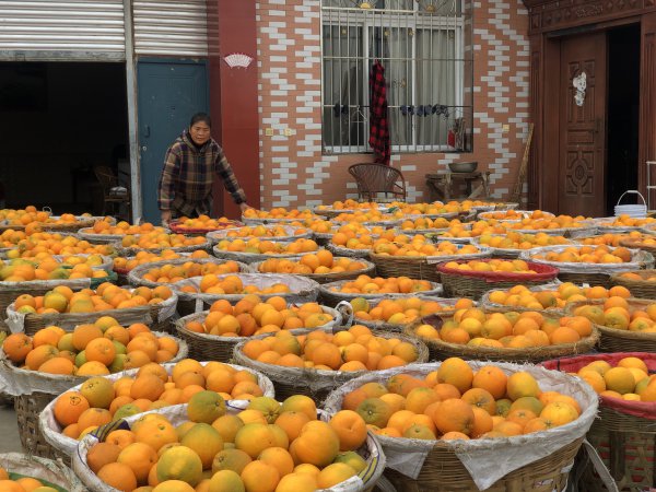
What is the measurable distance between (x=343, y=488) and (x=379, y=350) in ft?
4.00

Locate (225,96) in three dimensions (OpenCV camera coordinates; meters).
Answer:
(-1.19, -1.74, 10.04)

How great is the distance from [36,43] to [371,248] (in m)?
6.18

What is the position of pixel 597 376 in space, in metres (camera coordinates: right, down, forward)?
(0.86, 0.42, 2.74)

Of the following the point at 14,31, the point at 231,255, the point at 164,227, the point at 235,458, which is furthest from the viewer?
the point at 14,31

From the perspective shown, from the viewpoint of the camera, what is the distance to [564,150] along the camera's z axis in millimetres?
11555

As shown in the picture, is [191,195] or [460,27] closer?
[191,195]

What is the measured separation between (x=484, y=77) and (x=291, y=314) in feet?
28.0

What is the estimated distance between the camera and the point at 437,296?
14.5 feet

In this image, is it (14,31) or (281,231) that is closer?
(281,231)

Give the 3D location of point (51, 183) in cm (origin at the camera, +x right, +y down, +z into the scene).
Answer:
(-575, -131, 1788)

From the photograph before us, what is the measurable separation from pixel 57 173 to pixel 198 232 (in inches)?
488

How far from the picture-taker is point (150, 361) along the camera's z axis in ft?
10.3

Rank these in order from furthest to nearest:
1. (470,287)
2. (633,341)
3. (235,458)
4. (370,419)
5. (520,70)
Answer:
(520,70), (470,287), (633,341), (370,419), (235,458)

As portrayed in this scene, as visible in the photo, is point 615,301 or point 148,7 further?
point 148,7

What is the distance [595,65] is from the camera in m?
10.9

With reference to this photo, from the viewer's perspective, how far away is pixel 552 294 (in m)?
3.91

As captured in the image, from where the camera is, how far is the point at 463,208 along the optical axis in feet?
25.4

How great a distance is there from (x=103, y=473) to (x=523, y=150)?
10.5 m

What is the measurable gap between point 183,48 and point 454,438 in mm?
8788

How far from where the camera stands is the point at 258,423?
6.80 ft

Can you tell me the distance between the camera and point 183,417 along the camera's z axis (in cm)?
238

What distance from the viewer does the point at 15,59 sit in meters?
9.76
